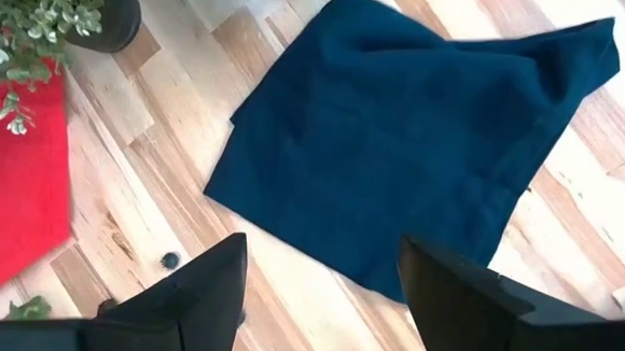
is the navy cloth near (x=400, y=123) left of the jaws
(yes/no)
No
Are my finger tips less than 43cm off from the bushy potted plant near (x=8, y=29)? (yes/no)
Yes
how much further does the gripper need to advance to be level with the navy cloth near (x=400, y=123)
6.6in
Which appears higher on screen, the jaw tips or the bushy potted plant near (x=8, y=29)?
The bushy potted plant near (x=8, y=29)
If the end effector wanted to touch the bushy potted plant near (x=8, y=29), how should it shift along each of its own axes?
6.6in left, then 2.8in up, then 4.4in forward
